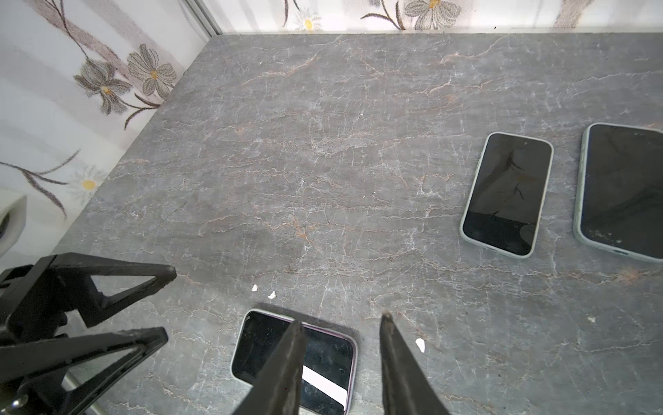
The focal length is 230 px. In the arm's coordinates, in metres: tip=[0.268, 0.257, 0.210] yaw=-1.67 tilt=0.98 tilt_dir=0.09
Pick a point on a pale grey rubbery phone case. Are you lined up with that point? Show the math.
Pale grey rubbery phone case: at (473, 241)
Spot straight below the gripper: (386, 332)
Error right in the image ≈ 0.111 m
Error up in the image ≈ 0.087 m
Image right, in the arm's axes = (cos(yaw), sin(yaw)) = (cos(-1.67), sin(-1.67)) = (-0.099, -0.995)
Image up, in the arm's axes = (-sin(yaw), cos(yaw)) = (0.995, -0.099)
Move = error right × image right + error up × image up = 0.111 × (-0.099, -0.995) + 0.087 × (0.995, -0.099) = (0.076, -0.119) m
Goal = tip + move = (0.268, 0.257) + (0.076, -0.119) = (0.344, 0.138) m
Distance to move = √(0.076² + (-0.119)²) = 0.141 m
Lined up (within 0.02 m)? 0.141 ≥ 0.02, so no
